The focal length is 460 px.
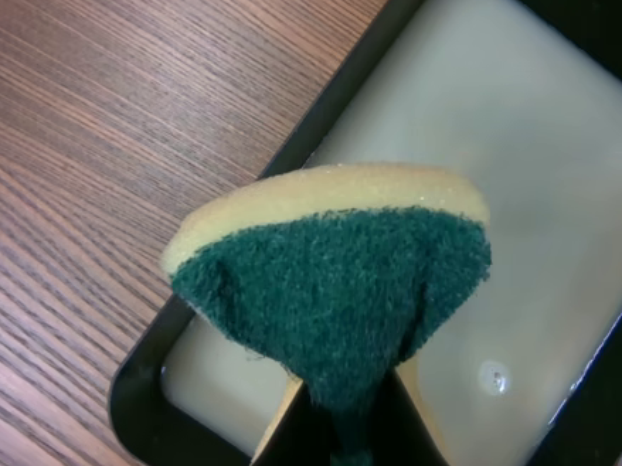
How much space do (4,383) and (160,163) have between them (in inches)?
4.74

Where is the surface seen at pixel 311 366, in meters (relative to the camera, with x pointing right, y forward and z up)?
(0.000, 0.080, -0.023)

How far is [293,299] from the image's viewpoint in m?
0.077

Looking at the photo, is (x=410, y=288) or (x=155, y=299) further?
(x=155, y=299)

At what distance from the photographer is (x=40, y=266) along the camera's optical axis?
22.0cm

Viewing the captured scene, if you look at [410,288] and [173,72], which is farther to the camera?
[173,72]

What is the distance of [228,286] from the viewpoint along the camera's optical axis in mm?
78

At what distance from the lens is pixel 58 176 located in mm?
221

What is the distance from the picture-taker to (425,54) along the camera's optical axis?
0.713ft

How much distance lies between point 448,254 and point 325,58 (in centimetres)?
16.9

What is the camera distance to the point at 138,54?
221 mm

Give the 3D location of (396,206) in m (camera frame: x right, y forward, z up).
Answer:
(0.014, 0.073, 0.004)

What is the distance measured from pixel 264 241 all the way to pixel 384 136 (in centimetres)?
15.6

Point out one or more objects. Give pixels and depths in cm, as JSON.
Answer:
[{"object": "green-faced sponge", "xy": [333, 274], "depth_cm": 7.5}, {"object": "murky basin", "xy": [143, 397], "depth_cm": 20.2}]

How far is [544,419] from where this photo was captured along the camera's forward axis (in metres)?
0.214

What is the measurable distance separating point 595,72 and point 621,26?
2.7 centimetres

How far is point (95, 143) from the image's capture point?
221 millimetres
